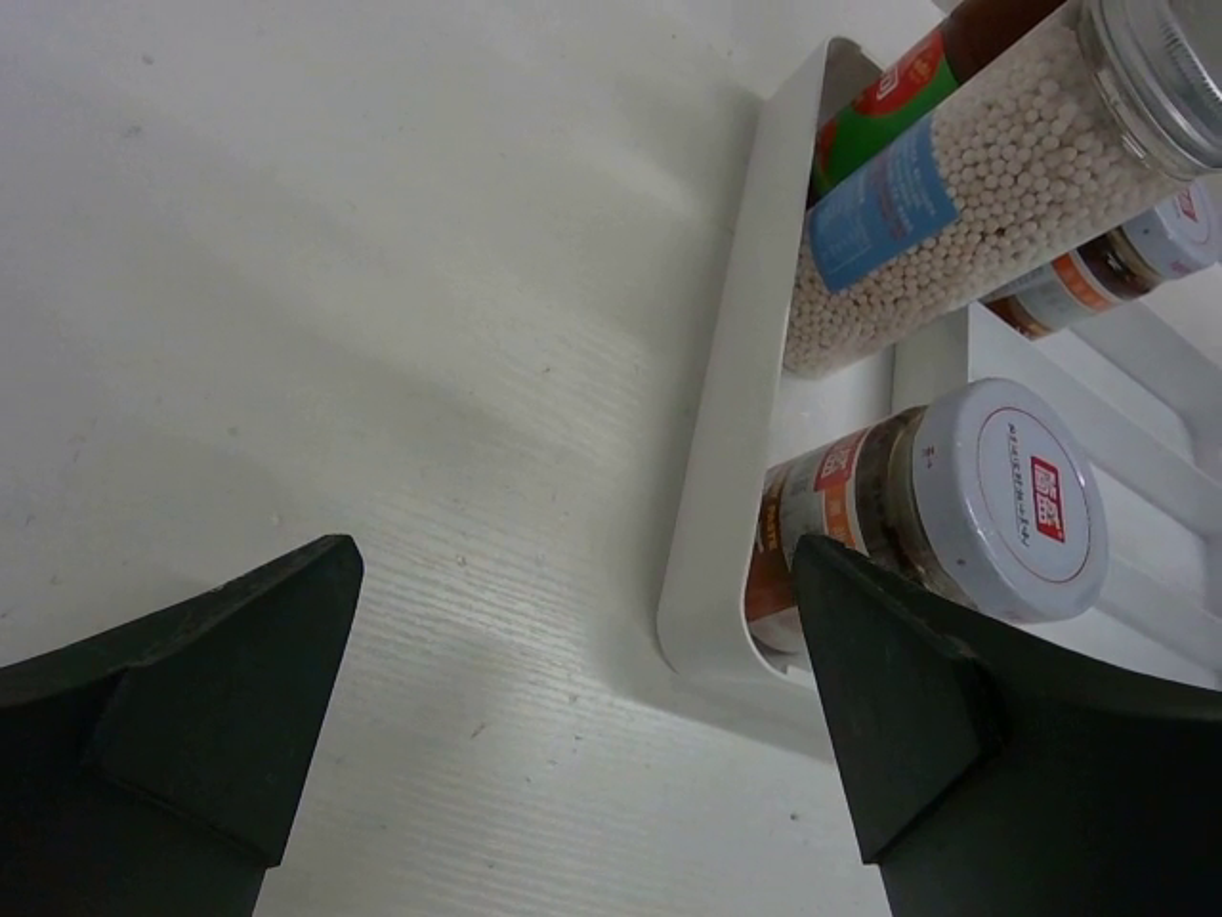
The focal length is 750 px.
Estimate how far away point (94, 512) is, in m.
0.168
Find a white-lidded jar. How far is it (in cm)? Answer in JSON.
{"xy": [965, 495], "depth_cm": 16.8}
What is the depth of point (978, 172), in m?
0.205
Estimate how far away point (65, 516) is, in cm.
16.5
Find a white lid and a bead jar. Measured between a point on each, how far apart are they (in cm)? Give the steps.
White lid: pixel (1003, 482), depth ≈ 17.6 cm
Bead jar: pixel (1093, 123), depth ≈ 18.2 cm
Difference in the image plane ≈ 9.3 cm
Depth difference = 18.2 − 17.6 = 0.6 cm
Distance = √(difference in the image plane² + depth difference²) = √(9.3² + 0.6²) = 9.3 cm
